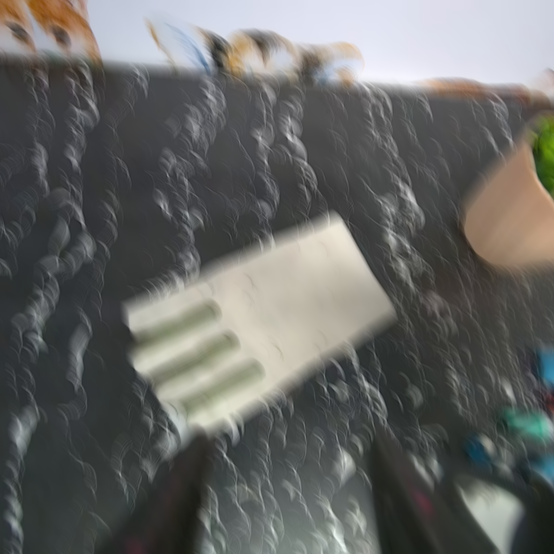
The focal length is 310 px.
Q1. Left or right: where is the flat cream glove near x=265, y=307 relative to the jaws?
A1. Left.

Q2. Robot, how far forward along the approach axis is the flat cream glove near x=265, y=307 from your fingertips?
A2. 20.7 centimetres.

